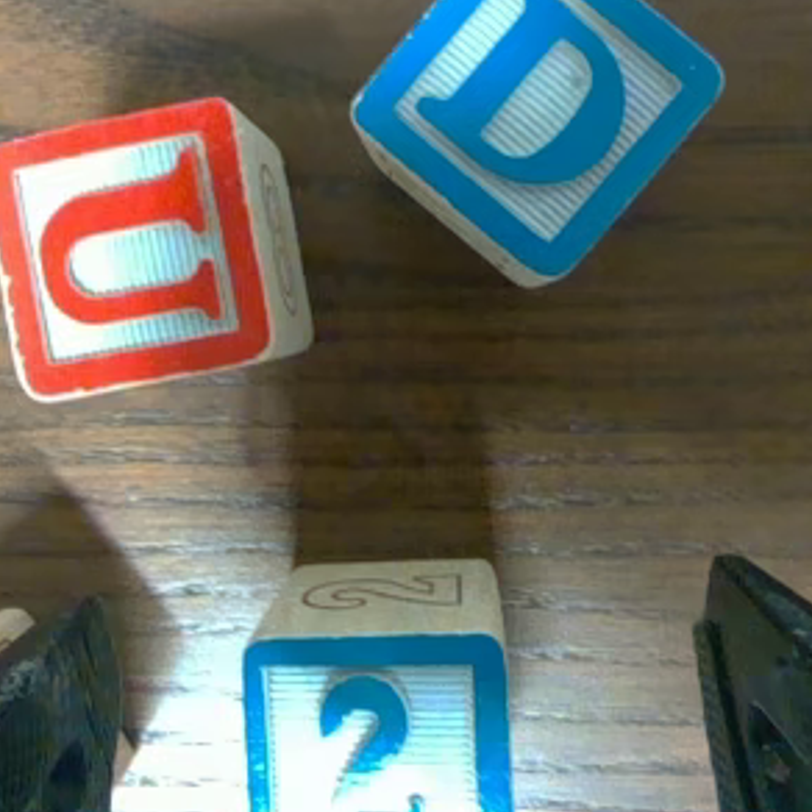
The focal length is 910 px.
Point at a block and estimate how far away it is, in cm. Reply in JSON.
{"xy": [543, 90], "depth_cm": 9.8}
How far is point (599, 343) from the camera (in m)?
0.13
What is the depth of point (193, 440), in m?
0.13
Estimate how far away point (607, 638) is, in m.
0.13
